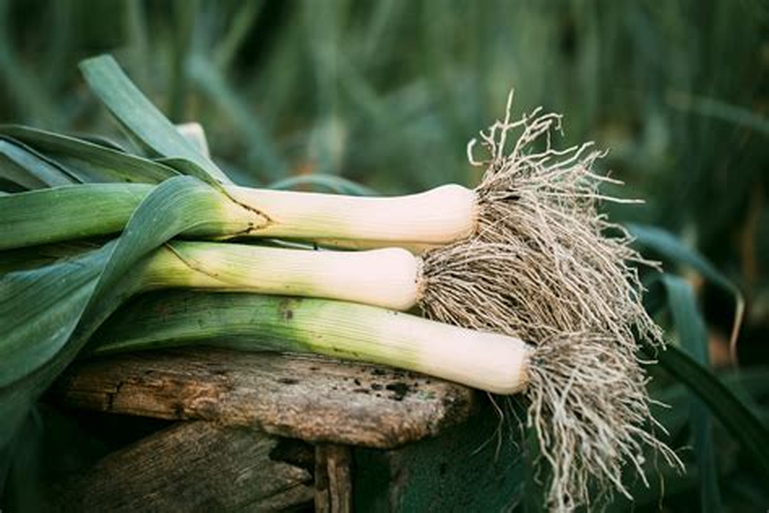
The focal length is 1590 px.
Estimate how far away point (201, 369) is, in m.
1.055
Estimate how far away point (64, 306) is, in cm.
99.3
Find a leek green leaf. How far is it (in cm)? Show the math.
Position in the image: (143, 116)
Opposite edges: (83, 60), (229, 182)
Apparent span = sqrt((229 - 83)^2 + (182 - 60)^2) = 190 px
Actual span: about 14.1 cm
Depth = focal length * actual span / apparent span = 1590 * 14.1 / 190 = 118.0 cm
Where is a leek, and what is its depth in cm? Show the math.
Position in the image: (323, 335)
Opposite edges: (106, 325), (528, 357)
Apparent span = sqrt((528 - 106)^2 + (357 - 325)^2) = 423 px
Actual span: about 27.5 cm
Depth = focal length * actual span / apparent span = 1590 * 27.5 / 423 = 103.4 cm
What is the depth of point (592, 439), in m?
1.001
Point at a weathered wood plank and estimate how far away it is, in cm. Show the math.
Position in the image: (270, 393)
Opposite edges: (59, 380), (471, 409)
Apparent span = sqrt((471 - 59)^2 + (409 - 380)^2) = 413 px
Actual span: about 26.7 cm
Depth = focal length * actual span / apparent span = 1590 * 26.7 / 413 = 102.8 cm
